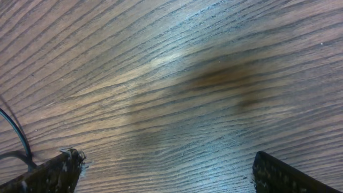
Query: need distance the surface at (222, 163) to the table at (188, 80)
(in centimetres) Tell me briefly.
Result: Somewhere around 7.4 cm.
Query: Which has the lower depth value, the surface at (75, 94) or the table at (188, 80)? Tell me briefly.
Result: Looks like the table at (188, 80).
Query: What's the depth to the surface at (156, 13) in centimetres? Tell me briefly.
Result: Depth: 12.7 cm.
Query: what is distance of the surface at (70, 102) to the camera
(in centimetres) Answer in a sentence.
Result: Its depth is about 16.1 cm.
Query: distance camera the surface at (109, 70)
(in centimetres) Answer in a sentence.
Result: It's roughly 14.5 cm from the lens.
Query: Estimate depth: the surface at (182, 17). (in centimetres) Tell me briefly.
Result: About 12.4 cm from the camera.
